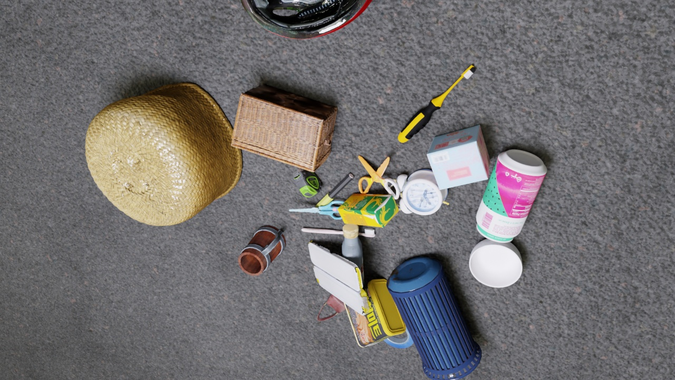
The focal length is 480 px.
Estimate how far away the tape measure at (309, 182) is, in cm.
106.6
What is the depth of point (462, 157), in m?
0.871
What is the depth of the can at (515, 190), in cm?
91.6
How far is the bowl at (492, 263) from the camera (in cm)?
100.6
